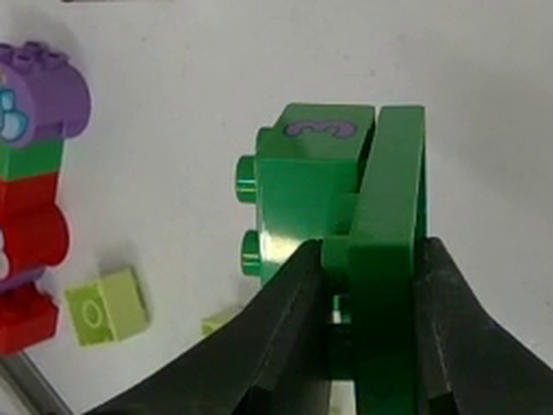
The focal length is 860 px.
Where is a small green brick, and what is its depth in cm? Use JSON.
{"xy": [105, 309], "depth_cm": 40.8}
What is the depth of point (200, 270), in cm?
39.8
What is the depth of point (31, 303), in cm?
45.7
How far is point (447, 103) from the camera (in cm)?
31.4
